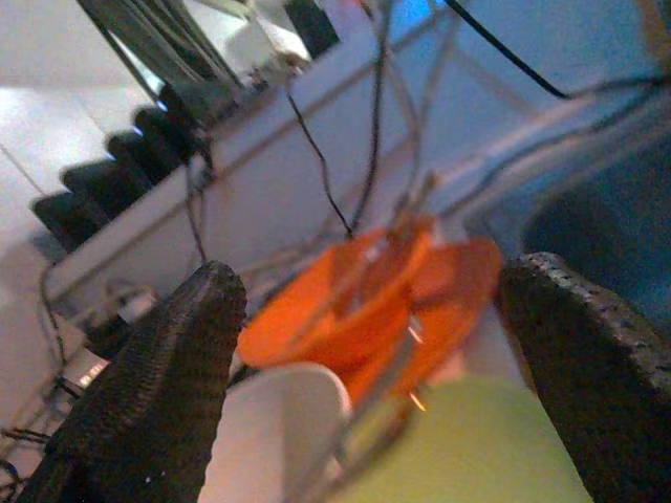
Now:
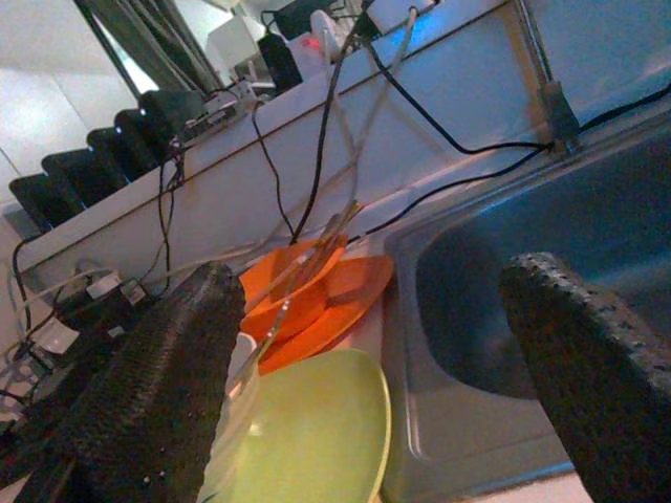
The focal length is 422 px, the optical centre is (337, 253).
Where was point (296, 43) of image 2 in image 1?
[330, 2]
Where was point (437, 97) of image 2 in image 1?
[516, 37]
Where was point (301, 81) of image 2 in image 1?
[341, 43]
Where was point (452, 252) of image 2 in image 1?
[560, 228]
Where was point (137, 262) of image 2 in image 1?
[172, 277]
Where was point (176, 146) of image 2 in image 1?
[202, 137]
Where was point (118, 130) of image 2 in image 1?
[139, 132]
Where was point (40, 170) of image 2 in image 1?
[61, 186]
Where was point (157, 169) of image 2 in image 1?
[182, 167]
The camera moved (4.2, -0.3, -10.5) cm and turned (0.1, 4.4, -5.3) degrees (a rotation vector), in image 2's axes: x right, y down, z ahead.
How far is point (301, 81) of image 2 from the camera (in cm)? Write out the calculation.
Match in image 1: (341, 43)
Lens distortion: small
With the camera's turn undone = (341, 43) rotated by (-0.1, -4.4, 5.3) degrees = (328, 44)
Shift in y = 44 - 81 = -37 px
Pixels from centre = 44 - 253 = -209 px
Depth = (focal length * move down - pixels from centre * move ahead) / shift = (422 * (-0.3) - (-209) * (-10.5)) / (-37) = (-126.6 - 2194.5) / (-37) = -2321.1 / (-37) = 62.7 cm
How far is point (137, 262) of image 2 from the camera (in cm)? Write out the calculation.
Match in image 1: (172, 277)
Lens distortion: small
With the camera's turn undone = (172, 277) rotated by (-0.1, -4.4, 5.3) degrees = (132, 261)
Shift in x = 132 - 137 = -5 px, too small to triangulate
Estimated depth: about 73.0 cm
